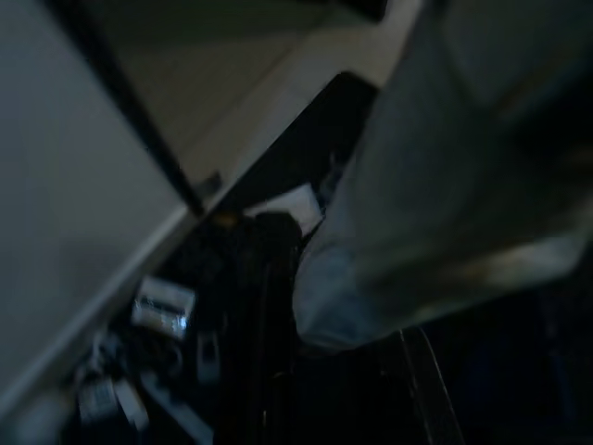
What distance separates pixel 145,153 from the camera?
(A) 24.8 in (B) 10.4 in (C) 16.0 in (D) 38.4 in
A

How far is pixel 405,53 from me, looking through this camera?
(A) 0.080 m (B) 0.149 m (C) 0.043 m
C

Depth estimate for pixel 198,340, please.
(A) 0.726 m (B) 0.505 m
A

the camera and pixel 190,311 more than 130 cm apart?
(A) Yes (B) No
B

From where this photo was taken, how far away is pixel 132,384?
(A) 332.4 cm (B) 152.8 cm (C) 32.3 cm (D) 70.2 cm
D

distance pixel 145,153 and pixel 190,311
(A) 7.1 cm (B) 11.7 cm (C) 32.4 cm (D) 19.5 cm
C

